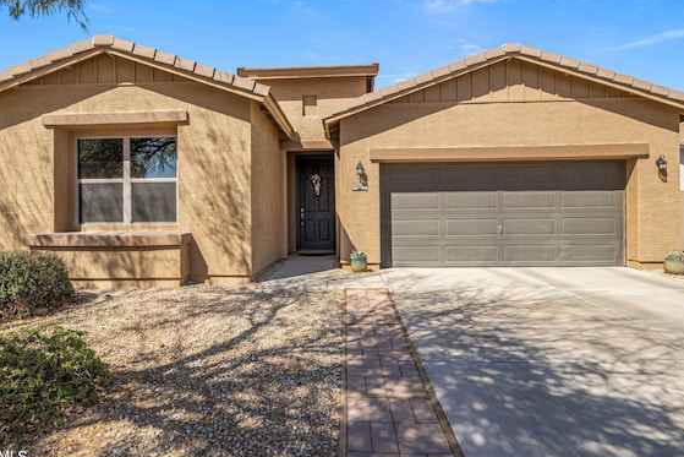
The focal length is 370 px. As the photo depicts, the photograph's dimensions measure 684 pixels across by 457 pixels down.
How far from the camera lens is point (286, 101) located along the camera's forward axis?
12047 millimetres

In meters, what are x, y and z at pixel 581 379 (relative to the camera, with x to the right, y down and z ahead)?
(2.10, 1.32, 3.36)

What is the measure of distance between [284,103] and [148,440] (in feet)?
36.4

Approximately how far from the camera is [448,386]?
3200mm

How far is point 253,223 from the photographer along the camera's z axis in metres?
7.42

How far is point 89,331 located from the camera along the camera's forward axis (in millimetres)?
4475

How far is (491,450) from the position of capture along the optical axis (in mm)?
2399

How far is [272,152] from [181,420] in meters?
7.59

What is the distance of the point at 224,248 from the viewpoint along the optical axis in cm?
716

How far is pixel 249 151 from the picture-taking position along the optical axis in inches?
279

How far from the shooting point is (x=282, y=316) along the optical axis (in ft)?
16.8

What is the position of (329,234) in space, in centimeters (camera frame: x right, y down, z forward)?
(-41, 18, 1171)

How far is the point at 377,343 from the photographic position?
418 centimetres

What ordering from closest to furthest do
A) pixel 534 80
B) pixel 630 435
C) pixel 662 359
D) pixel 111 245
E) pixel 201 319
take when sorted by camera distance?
1. pixel 630 435
2. pixel 662 359
3. pixel 201 319
4. pixel 111 245
5. pixel 534 80

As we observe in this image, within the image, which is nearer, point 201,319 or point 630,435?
point 630,435

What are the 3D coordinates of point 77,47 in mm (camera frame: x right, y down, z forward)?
(-5085, -3481, 6865)

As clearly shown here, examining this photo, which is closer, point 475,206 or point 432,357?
point 432,357

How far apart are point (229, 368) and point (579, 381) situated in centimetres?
312

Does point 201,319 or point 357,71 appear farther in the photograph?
point 357,71

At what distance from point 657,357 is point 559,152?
5.87m

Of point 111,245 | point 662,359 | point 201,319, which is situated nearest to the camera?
point 662,359

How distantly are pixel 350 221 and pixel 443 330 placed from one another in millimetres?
4402

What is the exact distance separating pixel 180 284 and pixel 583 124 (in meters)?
9.34
